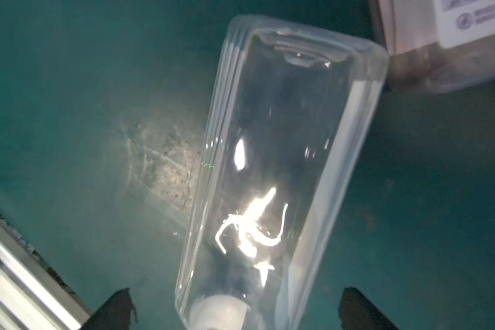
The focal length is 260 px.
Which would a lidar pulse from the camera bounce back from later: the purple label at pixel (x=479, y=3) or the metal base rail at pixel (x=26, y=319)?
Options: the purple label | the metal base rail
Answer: the metal base rail
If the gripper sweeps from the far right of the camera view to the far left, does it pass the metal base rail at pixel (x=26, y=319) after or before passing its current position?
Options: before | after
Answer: after
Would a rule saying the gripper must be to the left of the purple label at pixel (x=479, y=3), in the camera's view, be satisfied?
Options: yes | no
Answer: yes
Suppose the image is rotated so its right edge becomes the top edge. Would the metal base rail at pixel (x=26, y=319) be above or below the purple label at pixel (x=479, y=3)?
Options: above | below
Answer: below
